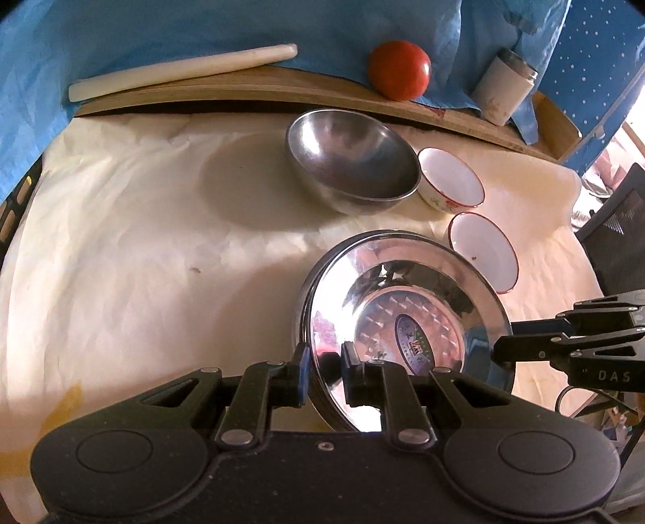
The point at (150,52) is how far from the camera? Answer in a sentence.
Its depth is about 7.6 inches.
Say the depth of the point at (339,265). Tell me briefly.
Looks like 7.4 inches.
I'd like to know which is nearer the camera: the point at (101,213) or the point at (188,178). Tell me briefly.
The point at (101,213), it seems.
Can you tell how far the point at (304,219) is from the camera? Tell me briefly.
9.8 inches from the camera.
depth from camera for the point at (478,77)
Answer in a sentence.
It's roughly 12.6 inches from the lens.
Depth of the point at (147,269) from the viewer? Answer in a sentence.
The camera is 7.4 inches from the point at (147,269).
